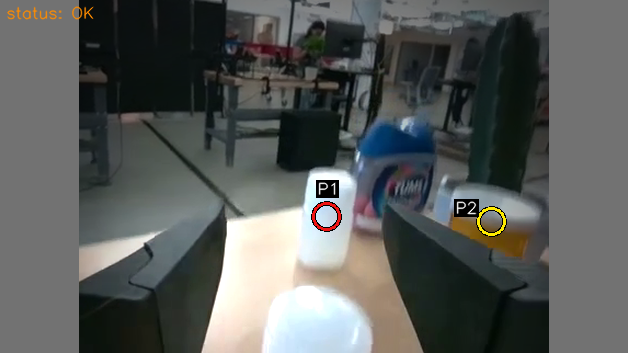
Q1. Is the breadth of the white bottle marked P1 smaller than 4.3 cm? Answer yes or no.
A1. Yes

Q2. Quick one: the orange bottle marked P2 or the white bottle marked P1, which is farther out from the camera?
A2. Of the white bottle marked P1 and the orange bottle marked P2, the one sitting further away is the white bottle.

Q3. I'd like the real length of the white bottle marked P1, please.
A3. The overall length of the white bottle marked P1 works out to 6.8 cm.

